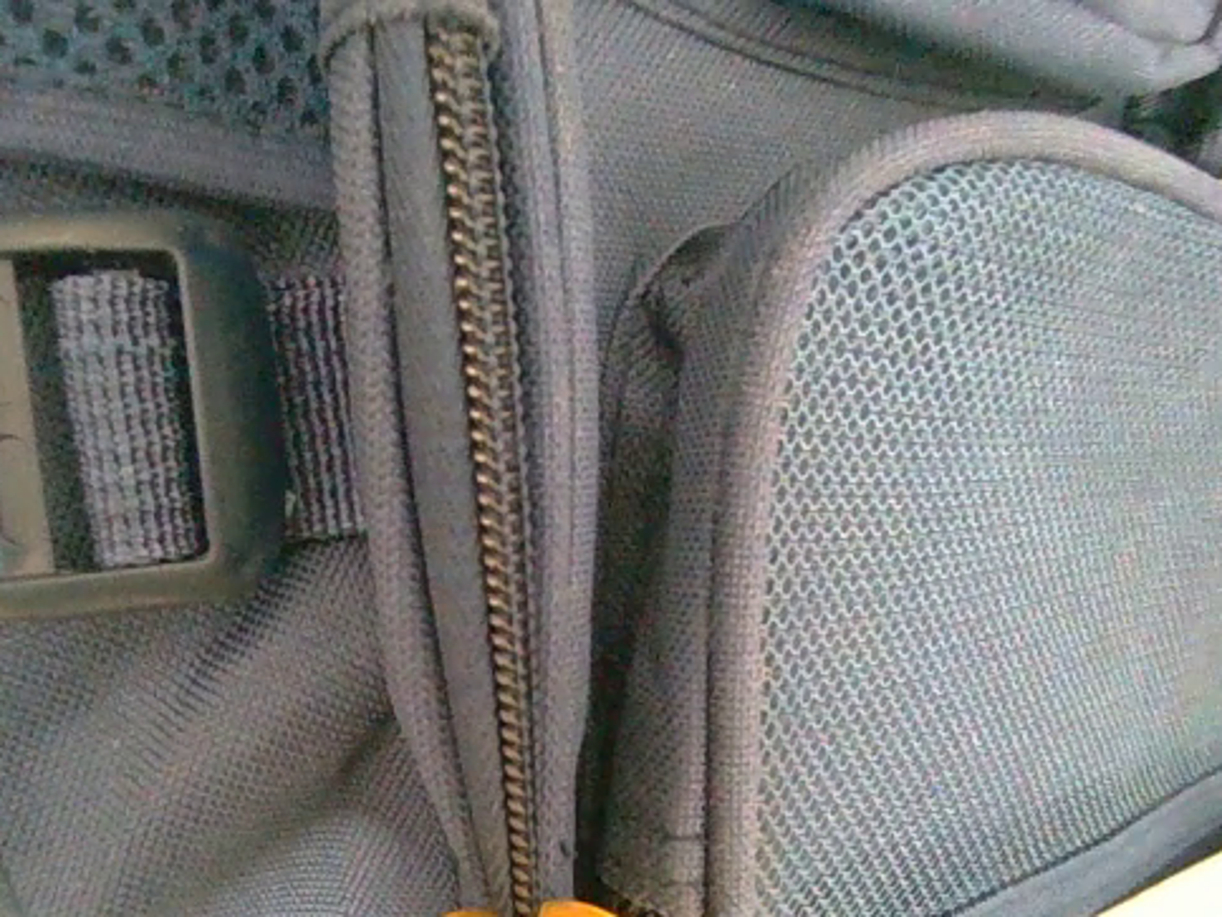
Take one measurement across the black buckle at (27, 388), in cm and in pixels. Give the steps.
Actual size ~ 3.8 cm
Edges: (14, 221), (46, 612)
Apparent size = sqrt((46 - 14)**2 + (612 - 221)**2) = 392 px
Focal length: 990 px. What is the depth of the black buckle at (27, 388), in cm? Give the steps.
Depth = focal length * actual size / apparent size = 990 * 3.8 / 392 = 9.6 cm
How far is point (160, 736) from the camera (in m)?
0.124
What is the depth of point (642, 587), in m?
0.107
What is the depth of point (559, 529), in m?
0.086
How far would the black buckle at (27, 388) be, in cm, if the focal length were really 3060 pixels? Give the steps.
Depth = focal length * actual size / apparent size = 3060 * 3.8 / 392 = 29.7 cm
